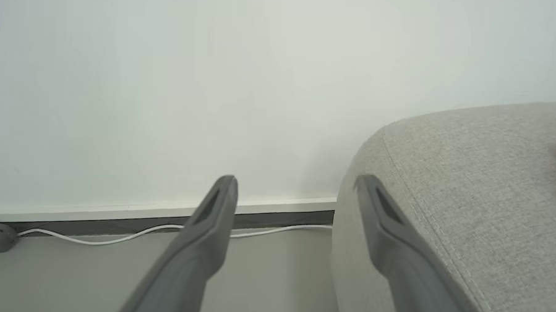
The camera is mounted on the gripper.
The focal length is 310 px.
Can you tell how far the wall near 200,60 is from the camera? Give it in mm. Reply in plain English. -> Its depth is about 420 millimeters.
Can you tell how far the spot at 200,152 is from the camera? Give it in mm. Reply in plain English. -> Its depth is about 504 millimeters.
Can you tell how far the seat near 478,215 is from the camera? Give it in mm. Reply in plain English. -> Its depth is about 181 millimeters.
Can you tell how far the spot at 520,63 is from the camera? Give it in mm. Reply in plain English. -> Its depth is about 415 millimeters.
